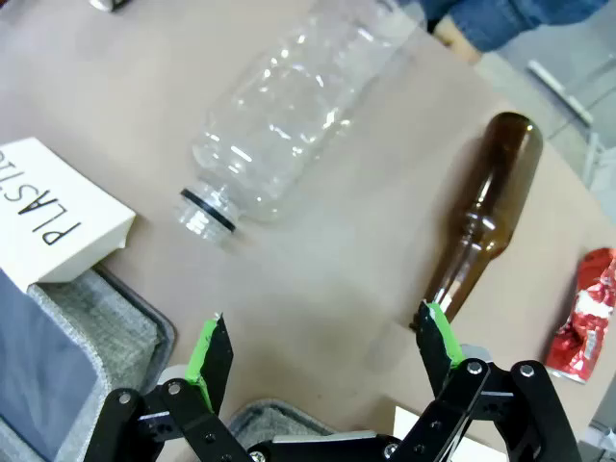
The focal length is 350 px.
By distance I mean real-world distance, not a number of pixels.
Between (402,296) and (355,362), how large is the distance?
6.1 cm

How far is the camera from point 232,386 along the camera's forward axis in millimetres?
232

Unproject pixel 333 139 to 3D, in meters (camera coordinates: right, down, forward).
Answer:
(0.016, -0.078, 0.267)

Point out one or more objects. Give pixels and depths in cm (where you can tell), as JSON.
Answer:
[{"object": "brown glass bottle", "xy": [486, 212]}, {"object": "dented red can", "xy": [582, 313], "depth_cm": 25.6}]

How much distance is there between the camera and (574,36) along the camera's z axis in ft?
3.095

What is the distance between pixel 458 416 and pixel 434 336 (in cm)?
4.9

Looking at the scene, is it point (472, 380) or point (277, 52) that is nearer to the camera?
point (472, 380)

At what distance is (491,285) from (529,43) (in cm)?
146.7

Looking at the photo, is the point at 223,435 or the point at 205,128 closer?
the point at 223,435

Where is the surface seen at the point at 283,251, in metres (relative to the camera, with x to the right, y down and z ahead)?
(-0.021, 0.010, 0.250)

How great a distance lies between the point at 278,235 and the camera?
0.252 metres

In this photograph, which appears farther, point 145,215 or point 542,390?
point 145,215

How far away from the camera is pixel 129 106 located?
0.251 m

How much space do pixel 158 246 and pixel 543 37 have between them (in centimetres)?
159.9

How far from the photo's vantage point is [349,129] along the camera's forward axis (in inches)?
10.64

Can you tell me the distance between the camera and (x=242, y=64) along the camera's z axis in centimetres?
26.8

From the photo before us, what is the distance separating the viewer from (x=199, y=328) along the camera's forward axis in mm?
235

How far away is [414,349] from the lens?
251 millimetres
